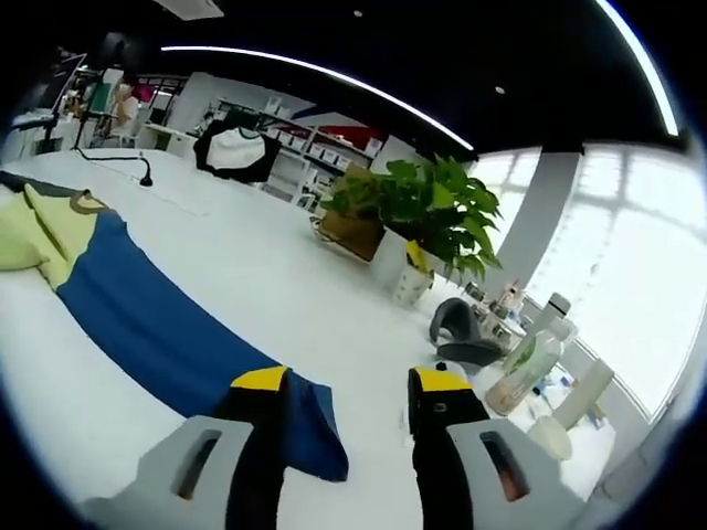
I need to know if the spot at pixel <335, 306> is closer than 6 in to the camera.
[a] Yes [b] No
[b]

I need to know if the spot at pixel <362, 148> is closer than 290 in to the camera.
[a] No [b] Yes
[b]

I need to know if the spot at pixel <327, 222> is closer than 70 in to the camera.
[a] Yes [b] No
[a]

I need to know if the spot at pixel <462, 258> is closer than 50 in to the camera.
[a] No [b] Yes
[b]

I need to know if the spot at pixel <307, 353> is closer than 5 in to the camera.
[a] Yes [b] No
[b]

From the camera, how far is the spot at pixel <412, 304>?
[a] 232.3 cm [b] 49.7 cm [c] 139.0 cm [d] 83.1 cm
[b]

